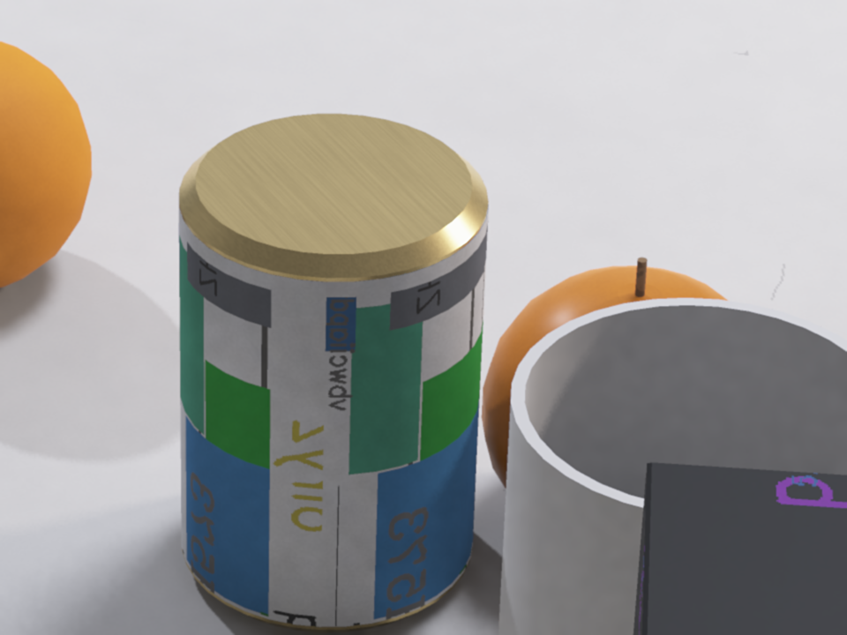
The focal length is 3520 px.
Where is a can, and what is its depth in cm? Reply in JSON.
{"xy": [330, 369], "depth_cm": 82.2}
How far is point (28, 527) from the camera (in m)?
0.902
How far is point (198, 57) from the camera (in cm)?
111.6
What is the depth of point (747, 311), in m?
0.799
